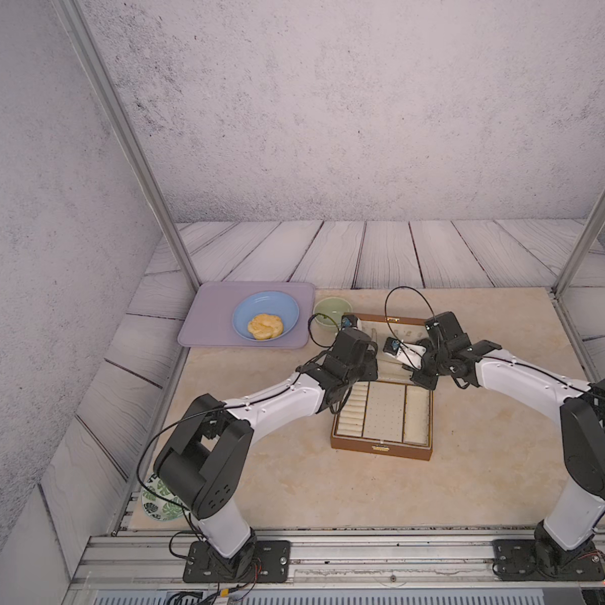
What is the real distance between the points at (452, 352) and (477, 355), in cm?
6.4
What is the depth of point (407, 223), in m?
1.084
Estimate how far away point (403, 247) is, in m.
1.142
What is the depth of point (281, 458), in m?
0.888
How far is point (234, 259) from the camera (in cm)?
118.0
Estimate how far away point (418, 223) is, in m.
1.082
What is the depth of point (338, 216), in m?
1.065
